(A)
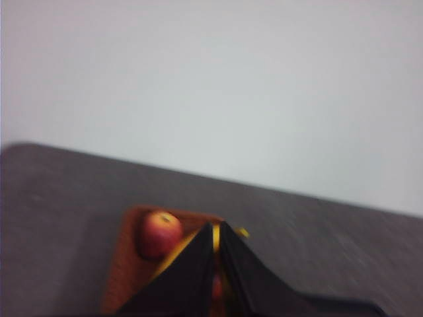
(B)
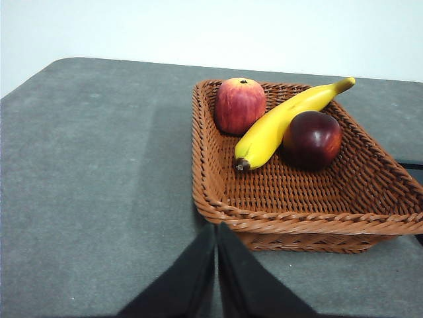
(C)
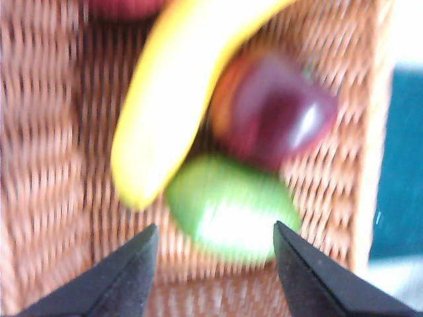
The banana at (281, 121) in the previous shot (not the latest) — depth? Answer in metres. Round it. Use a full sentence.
The camera sees the banana at (281, 121) in the previous shot (not the latest) at a depth of 0.37 m.

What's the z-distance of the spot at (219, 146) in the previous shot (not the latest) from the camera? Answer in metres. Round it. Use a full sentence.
The estimated depth of the spot at (219, 146) in the previous shot (not the latest) from the camera is 0.39 m.

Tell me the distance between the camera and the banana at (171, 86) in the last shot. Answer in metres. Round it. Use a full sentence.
Seen from the camera, the banana at (171, 86) in the last shot lies at a depth of 0.14 m.

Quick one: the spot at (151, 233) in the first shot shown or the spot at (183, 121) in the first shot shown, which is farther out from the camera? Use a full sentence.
Of the spot at (183, 121) in the first shot shown and the spot at (151, 233) in the first shot shown, the one with the larger depth is the spot at (183, 121) in the first shot shown.

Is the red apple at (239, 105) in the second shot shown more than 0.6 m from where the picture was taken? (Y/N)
N

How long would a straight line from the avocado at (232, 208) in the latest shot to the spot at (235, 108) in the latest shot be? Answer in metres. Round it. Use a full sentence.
A straight line from the avocado at (232, 208) in the latest shot to the spot at (235, 108) in the latest shot would be 0.05 m long.

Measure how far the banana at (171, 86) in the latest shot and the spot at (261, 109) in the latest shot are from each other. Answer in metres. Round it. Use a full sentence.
The segment joining the banana at (171, 86) in the latest shot and the spot at (261, 109) in the latest shot has a length of 0.04 m.

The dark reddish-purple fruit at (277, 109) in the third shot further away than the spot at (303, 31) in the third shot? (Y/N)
N

